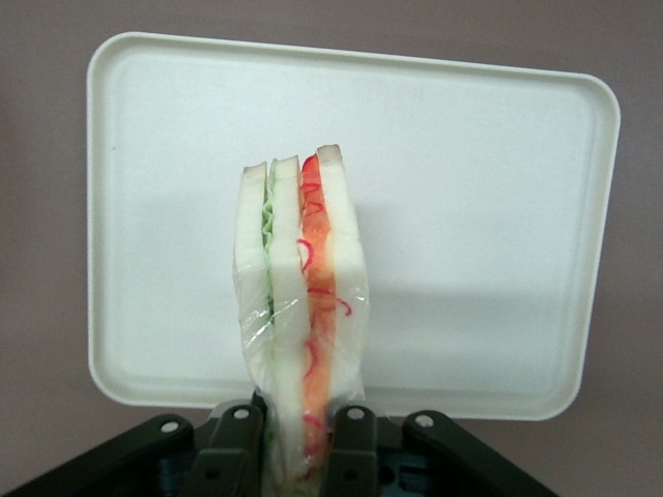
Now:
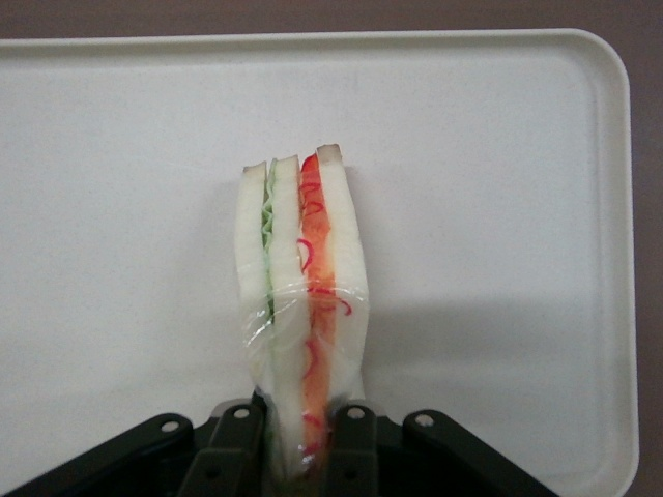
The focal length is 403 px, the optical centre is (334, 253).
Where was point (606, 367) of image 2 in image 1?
[569, 323]
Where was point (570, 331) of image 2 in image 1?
[547, 295]
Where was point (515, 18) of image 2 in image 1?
[545, 59]
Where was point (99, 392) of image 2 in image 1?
[210, 297]
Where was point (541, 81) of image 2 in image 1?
[556, 109]
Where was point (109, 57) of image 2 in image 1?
[243, 54]
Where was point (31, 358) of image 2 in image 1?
[166, 267]
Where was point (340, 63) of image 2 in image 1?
[411, 79]
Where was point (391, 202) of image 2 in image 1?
[433, 186]
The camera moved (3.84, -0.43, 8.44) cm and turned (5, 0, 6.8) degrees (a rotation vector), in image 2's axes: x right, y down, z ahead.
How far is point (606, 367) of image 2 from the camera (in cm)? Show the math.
Match in image 1: (569, 323)
Lens distortion: small
Without the rotation = (569, 323) rotated by (-5, 0, -6.8) degrees = (582, 331)
Shift in y = 331 - 367 = -36 px
Pixels from centre = 331 - 253 = 78 px
Depth = (focal length * move down - pixels from centre * move ahead) / shift = (403 * (-0.43) - 78 * 8.44) / (-36) = (-173.29 - 658.32) / (-36) = -831.61 / (-36) = 23.1 cm
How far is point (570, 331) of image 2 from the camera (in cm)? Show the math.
Match in image 1: (547, 295)
Lens distortion: small
Without the rotation = (547, 295) rotated by (-5, 0, -6.8) degrees = (555, 305)
Shift in y = 305 - 331 = -26 px
Pixels from centre = 305 - 253 = 52 px
Depth = (focal length * move down - pixels from centre * move ahead) / shift = (403 * (-0.43) - 52 * 8.44) / (-26) = (-173.29 - 438.88) / (-26) = -612.17 / (-26) = 23.5 cm
